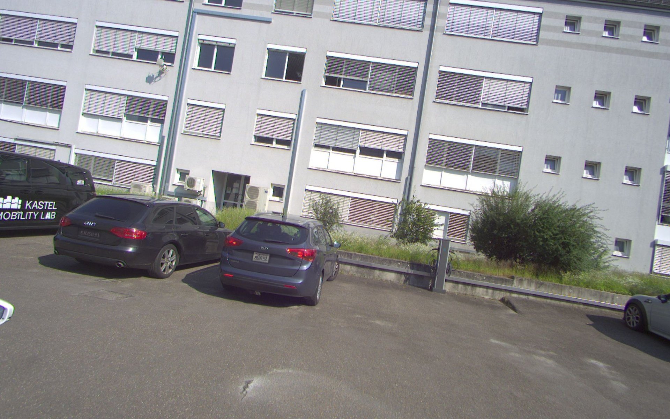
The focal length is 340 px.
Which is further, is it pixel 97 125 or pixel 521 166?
pixel 97 125

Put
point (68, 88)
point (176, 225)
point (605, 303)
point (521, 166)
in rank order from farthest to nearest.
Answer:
1. point (68, 88)
2. point (521, 166)
3. point (605, 303)
4. point (176, 225)

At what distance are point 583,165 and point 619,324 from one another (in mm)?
9163

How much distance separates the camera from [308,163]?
52.5 ft

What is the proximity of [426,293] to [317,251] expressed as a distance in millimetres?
4497

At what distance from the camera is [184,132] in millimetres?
16534

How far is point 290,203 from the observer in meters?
16.0

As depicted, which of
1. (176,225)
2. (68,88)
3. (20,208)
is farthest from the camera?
(68,88)

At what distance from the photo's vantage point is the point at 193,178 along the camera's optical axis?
52.1 ft

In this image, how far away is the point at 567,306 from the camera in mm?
9757

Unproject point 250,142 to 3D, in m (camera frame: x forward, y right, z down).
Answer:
(16.23, -4.08, -3.47)

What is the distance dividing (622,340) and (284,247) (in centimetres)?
734

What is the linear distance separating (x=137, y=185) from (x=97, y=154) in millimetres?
2908

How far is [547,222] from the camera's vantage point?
10.3 metres

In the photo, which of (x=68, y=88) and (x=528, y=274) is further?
(x=68, y=88)

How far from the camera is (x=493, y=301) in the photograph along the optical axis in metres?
9.73

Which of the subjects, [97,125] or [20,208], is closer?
[20,208]

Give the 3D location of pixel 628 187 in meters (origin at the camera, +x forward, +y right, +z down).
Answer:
(15.04, 12.78, -1.32)

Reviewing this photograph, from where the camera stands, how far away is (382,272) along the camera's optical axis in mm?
10275

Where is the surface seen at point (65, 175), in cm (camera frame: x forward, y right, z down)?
(898, -707, -108)

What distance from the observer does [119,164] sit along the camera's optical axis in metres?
16.7

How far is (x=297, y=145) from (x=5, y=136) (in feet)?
48.0

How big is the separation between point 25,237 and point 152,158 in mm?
8958
